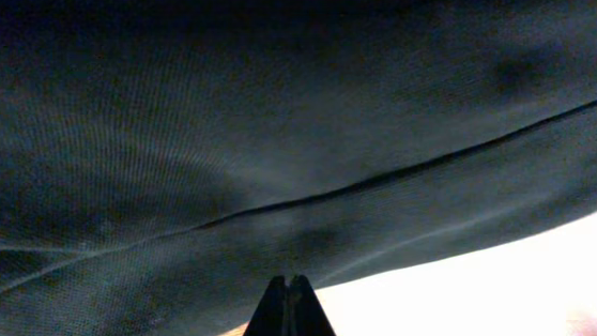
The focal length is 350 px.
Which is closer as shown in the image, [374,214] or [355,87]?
[355,87]

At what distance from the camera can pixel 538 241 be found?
17.5 cm

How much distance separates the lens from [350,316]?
17.3 cm

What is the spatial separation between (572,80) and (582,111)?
0.072 ft

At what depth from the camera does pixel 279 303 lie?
75mm

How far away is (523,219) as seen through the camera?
0.16 m

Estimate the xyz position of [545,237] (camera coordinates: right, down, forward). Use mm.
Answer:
(124, 35, 174)

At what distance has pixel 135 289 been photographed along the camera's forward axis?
0.12 meters

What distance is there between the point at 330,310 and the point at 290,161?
0.09 meters

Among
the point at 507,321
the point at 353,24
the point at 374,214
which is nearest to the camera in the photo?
the point at 353,24

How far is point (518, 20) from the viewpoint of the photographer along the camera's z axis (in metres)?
0.10

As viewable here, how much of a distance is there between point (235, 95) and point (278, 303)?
0.168 feet

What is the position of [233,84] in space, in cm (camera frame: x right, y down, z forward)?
(-1.6, -2.1, 8.7)

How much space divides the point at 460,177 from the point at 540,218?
0.06 m

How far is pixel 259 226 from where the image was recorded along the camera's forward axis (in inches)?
5.00

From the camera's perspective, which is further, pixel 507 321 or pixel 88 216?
pixel 507 321

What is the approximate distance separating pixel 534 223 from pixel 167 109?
0.17m

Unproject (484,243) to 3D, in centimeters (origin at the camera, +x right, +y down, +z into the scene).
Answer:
(8.8, 3.6, 16.4)

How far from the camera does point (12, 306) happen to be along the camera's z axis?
0.11m

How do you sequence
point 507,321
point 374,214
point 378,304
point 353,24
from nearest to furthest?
point 353,24, point 374,214, point 378,304, point 507,321

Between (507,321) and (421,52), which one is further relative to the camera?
(507,321)

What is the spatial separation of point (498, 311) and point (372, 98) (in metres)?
0.18

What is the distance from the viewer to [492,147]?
13.5 cm
